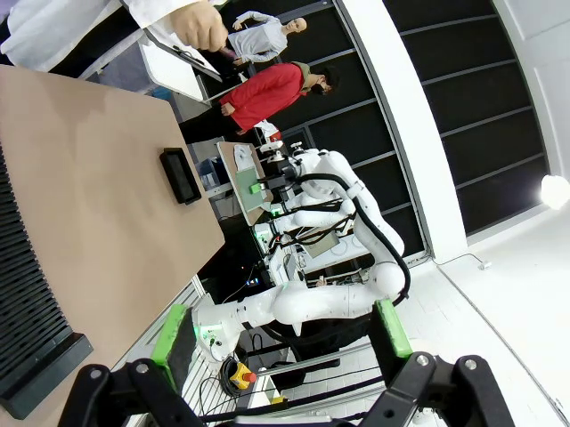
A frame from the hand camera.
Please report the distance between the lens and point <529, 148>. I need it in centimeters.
The depth is 443.5 cm.
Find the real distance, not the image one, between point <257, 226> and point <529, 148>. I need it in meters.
That's roughly 5.166 m.
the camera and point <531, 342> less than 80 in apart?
no
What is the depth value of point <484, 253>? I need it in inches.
174.8 in or so.
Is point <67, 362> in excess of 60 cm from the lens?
no
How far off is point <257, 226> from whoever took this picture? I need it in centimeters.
Its depth is about 223.1 cm.
